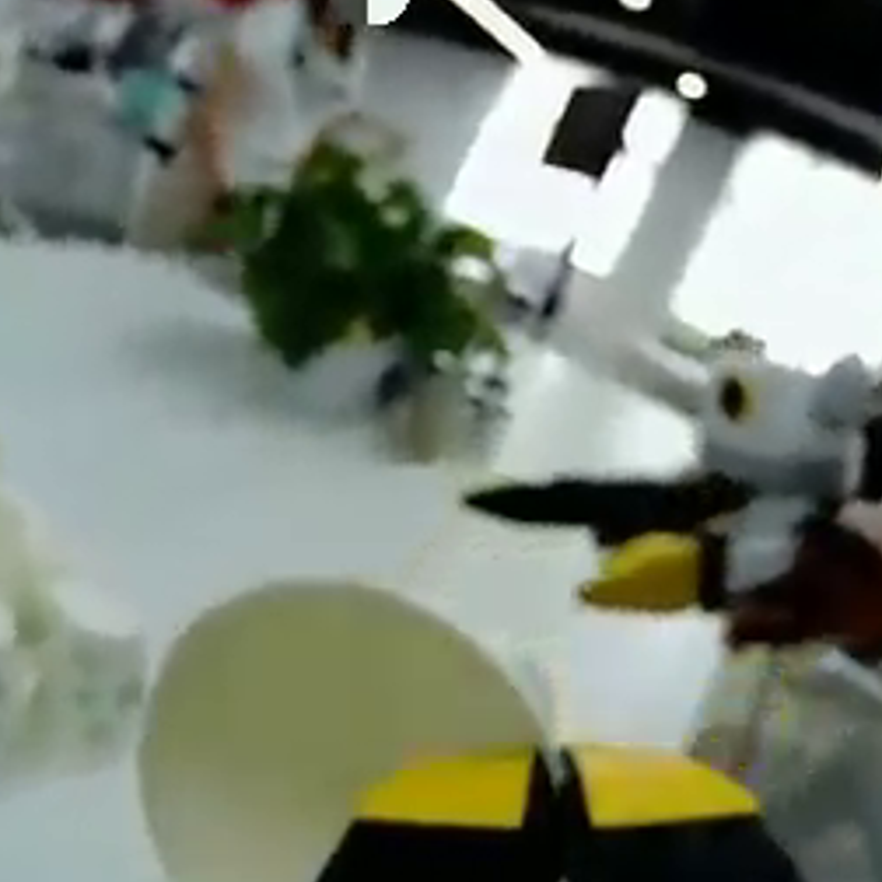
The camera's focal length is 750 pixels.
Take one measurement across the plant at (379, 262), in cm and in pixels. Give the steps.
Actual size ≈ 26.5 cm
Endpoints: (258, 321), (460, 224)
Size in the image = sqrt((460 - 258)^2 + (321 - 224)^2) = 224 px
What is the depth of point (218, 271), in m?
1.383
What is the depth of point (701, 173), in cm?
510.4
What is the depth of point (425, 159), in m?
5.459
